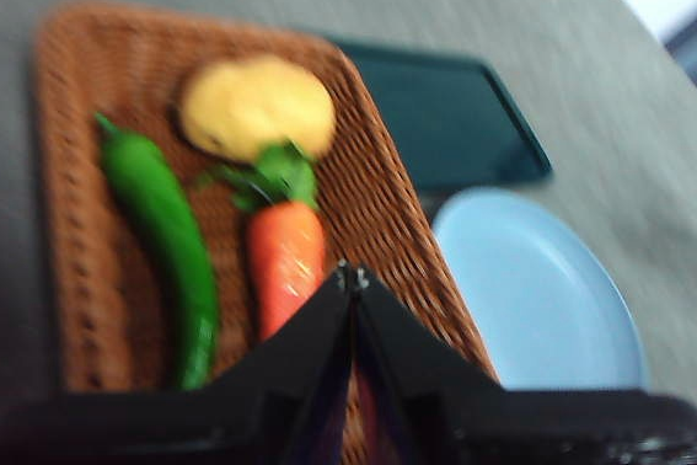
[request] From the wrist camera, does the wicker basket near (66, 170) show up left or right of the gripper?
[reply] From what I can see, left.
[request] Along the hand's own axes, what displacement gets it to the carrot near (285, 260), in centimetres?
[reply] It's 3.4 centimeters left, 7.1 centimeters down and 13.5 centimeters forward.
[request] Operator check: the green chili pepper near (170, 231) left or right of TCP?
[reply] Going by the photo, left.
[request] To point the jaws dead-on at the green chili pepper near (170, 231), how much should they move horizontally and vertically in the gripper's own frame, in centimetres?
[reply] You'd move 8.7 centimeters left and 4.9 centimeters down.
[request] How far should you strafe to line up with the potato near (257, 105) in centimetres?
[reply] That's 5.2 centimeters left.
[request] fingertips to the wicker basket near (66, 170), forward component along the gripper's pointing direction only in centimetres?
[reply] About 10.6 centimeters, forward only.
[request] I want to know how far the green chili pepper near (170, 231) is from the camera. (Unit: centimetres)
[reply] Roughly 26.6 centimeters from the viewpoint.
